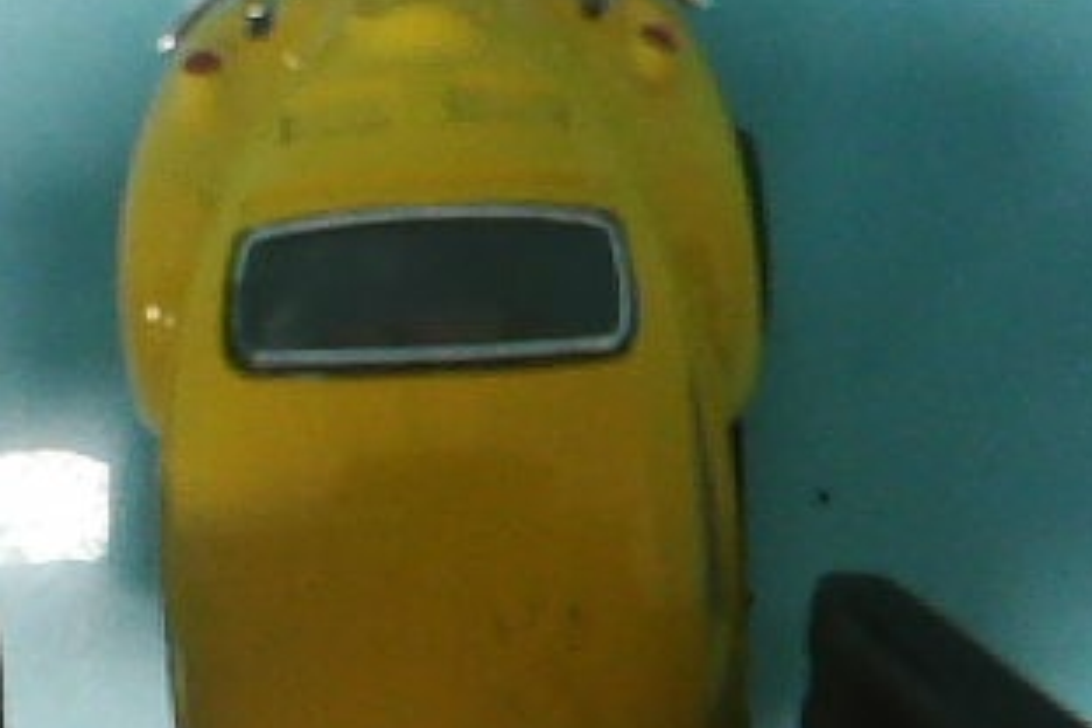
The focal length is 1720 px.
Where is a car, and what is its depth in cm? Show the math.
Pixel: (442, 218)
Edge pixels: (163, 577), (744, 567)
Apparent size = √((744 - 163)² + (577 - 567)²) = 581 px
Real size ≈ 3.7 cm
Distance from the camera = focal length × real size / apparent size = 1720 × 3.7 / 581 = 11.0 cm
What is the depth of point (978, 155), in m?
0.13
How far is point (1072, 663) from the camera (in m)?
0.14
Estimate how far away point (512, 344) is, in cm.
10.3
